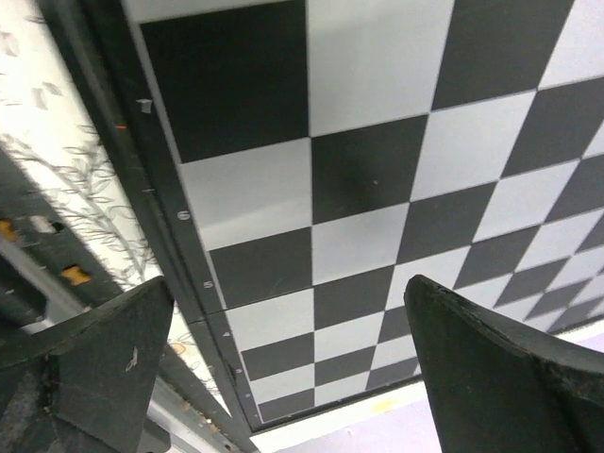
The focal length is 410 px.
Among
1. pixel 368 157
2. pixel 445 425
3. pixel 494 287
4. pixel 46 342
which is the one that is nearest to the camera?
pixel 46 342

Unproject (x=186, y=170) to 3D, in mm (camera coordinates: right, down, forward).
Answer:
(-36, -17, 125)

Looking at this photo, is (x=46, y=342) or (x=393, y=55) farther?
(x=393, y=55)

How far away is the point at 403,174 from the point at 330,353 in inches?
5.42

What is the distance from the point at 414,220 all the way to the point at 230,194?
8.0cm

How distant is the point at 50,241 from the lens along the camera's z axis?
153 mm

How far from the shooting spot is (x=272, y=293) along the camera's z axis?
185 mm

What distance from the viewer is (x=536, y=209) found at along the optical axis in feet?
0.638

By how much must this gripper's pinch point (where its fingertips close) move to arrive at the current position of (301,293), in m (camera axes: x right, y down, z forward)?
(0.005, 0.012, 0.043)

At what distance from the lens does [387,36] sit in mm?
111

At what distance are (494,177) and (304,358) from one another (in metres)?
0.145

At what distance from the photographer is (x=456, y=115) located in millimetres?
138

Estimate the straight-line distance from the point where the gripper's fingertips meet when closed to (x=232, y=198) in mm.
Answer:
37

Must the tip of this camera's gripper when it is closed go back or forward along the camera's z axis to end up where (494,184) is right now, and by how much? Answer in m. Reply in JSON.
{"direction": "forward", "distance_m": 0.021}

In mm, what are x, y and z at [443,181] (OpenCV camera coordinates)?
(54, -17, 159)

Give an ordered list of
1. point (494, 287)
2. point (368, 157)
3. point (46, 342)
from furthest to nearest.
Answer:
point (494, 287)
point (368, 157)
point (46, 342)

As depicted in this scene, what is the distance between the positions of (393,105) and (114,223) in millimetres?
101

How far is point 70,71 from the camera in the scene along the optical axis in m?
0.100

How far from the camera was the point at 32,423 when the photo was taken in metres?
0.067

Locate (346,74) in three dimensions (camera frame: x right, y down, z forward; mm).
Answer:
(13, -43, 116)

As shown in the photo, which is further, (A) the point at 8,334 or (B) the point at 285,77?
(A) the point at 8,334

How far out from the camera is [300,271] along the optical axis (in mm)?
178

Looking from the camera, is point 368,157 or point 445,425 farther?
point 368,157

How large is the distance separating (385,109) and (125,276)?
0.377 ft

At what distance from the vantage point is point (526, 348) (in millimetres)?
78

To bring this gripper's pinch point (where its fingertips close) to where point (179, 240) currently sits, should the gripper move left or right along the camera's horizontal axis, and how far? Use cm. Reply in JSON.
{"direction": "left", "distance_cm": 3.9}

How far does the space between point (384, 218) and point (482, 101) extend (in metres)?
0.055
